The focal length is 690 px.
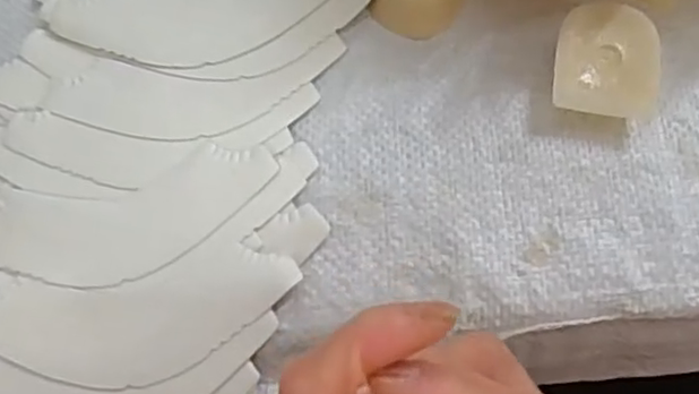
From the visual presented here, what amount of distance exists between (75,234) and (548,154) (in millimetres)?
180

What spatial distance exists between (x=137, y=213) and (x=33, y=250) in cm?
3.9

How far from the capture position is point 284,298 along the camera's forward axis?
0.25 m

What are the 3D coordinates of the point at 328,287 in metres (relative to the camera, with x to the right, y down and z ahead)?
(-0.007, 0.032, 0.253)

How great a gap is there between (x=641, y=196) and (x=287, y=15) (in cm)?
15.9

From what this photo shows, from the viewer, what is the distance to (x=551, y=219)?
0.839ft

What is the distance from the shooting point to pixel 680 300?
24.4 centimetres

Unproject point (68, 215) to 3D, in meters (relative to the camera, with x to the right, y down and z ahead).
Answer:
(-0.103, 0.006, 0.263)

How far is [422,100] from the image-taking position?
10.80 inches

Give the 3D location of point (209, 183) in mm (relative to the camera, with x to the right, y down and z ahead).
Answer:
(-51, -5, 261)

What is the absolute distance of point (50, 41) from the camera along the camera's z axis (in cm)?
28.8

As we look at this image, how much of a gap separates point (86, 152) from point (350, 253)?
0.355 feet

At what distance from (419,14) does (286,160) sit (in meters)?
0.08

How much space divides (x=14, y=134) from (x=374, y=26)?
0.487ft

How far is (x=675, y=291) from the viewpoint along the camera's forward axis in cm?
24.4

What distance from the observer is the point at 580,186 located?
258 mm

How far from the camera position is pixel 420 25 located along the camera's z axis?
0.28m

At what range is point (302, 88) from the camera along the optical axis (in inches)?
10.89
